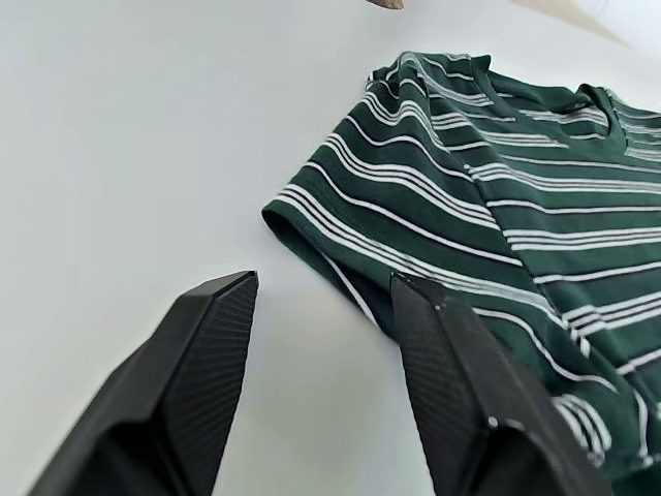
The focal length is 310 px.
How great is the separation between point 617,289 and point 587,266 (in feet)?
0.056

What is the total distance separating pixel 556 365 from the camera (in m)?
0.113

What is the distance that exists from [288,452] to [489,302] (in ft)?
0.287

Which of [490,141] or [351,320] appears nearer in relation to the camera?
[351,320]

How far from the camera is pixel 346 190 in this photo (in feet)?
0.432

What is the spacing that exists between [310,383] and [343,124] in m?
0.119

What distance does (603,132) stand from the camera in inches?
9.06

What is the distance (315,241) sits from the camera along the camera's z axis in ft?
0.384

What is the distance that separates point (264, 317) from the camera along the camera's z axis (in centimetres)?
10.4

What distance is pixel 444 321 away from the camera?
64mm

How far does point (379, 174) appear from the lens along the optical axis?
0.139 metres

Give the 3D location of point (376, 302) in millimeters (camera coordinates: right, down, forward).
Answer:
(16, 13, 112)

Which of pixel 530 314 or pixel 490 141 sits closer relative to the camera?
pixel 530 314

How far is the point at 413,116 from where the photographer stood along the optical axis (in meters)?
0.164

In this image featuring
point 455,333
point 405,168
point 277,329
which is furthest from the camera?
point 405,168

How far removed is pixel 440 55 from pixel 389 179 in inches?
6.07

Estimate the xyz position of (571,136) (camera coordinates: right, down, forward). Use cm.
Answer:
(16.8, -9.0, 21.9)

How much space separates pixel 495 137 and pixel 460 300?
0.164 metres

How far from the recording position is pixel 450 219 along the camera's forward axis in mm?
135

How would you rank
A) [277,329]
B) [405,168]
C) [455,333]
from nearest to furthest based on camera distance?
1. [455,333]
2. [277,329]
3. [405,168]

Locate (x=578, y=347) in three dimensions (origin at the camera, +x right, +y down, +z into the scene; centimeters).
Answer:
(9.0, 3.0, 11.5)

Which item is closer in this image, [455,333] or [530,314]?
[455,333]

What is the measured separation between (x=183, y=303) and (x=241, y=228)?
0.056m
